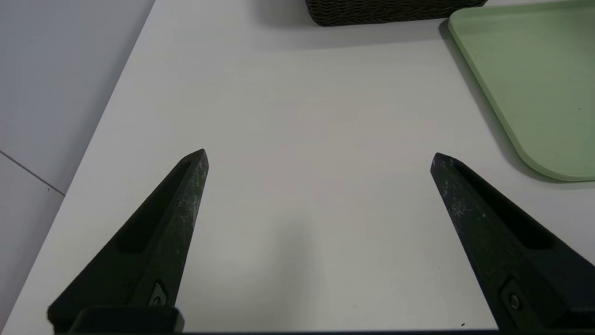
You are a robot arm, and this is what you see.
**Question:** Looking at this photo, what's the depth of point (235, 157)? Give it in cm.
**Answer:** The camera is separated from point (235, 157) by 30 centimeters.

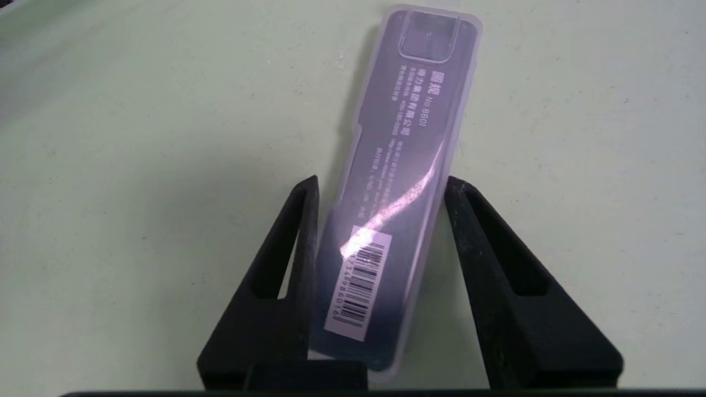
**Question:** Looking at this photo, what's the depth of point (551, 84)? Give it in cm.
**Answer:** The camera is separated from point (551, 84) by 13 centimeters.

